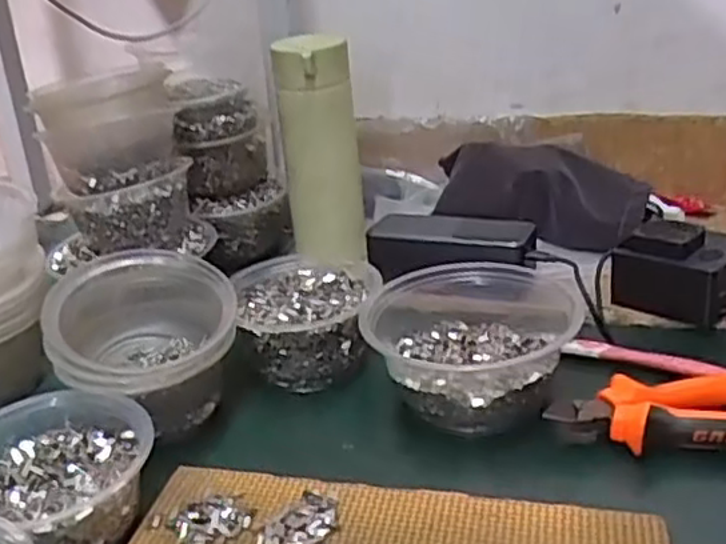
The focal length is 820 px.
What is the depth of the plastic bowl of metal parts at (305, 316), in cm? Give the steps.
Endpoints: (230, 281), (381, 281)
Actual span ≈ 10.8 cm
Apparent span = 381 − 230 = 151 px
Depth = focal length × actual span ÷ apparent span = 820 × 10.8 ÷ 151 = 58.6 cm
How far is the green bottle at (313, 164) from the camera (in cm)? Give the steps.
Endpoints: (307, 34), (330, 263)
Actual span ≈ 19.4 cm
Apparent span = √((330 − 307)² + (263 − 34)²) = 230 px
Depth = focal length × actual span ÷ apparent span = 820 × 19.4 ÷ 230 = 69.2 cm
